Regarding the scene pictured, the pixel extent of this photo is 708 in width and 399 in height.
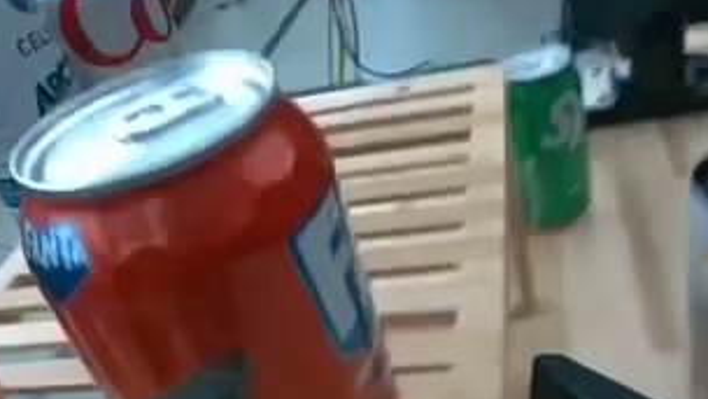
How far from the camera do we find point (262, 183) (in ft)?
0.442

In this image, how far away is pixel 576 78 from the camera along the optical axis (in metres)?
0.528

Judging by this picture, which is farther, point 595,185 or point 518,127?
point 595,185

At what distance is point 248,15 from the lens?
405.8cm

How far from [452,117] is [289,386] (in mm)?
267

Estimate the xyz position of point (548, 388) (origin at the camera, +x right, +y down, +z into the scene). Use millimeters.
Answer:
(25, 24, 97)

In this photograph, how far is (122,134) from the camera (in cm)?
14.0

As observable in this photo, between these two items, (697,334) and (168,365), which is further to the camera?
(697,334)

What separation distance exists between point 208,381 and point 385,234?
0.230 m

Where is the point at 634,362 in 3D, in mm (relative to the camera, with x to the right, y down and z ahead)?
(164, 96, 443)

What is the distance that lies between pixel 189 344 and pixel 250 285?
0.052 feet

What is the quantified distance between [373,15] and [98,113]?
3566mm

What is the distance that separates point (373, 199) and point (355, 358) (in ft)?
0.622

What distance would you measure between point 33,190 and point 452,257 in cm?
18.6

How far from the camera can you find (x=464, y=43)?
120.85 inches

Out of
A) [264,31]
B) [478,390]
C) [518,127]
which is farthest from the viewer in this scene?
[264,31]

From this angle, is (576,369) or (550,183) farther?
(550,183)

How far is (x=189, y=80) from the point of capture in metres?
0.154

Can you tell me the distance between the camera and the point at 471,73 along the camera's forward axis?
1.419 ft

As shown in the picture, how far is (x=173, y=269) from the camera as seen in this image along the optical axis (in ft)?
0.424

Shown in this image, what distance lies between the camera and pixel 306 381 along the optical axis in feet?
0.487

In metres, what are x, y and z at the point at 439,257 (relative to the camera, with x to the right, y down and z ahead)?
(0.032, 0.023, 0.292)

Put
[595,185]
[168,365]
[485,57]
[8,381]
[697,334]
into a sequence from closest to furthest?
1. [168,365]
2. [8,381]
3. [697,334]
4. [595,185]
5. [485,57]
